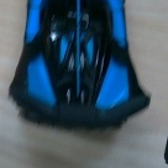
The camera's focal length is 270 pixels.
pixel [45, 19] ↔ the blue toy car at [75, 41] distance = 27mm
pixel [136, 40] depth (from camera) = 203mm
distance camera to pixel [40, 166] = 141mm
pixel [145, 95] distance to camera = 141mm
